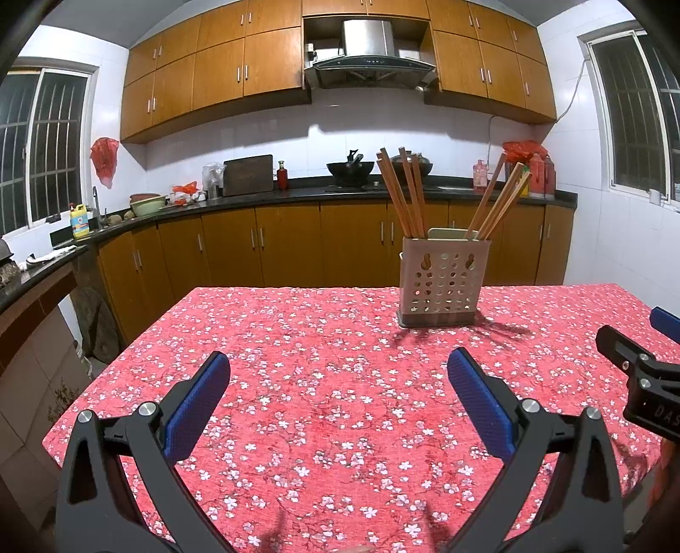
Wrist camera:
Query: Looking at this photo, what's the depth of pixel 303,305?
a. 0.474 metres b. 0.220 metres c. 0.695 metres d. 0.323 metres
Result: a. 0.474 metres
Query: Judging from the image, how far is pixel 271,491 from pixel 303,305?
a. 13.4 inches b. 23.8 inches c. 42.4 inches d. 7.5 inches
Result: a. 13.4 inches
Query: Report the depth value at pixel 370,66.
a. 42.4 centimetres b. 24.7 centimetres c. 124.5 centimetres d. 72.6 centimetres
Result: c. 124.5 centimetres
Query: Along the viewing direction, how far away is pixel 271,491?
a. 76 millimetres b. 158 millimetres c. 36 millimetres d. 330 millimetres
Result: b. 158 millimetres
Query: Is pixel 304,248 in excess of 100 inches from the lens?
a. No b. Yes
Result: a. No
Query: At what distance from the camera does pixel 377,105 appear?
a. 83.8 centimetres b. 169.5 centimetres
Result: b. 169.5 centimetres
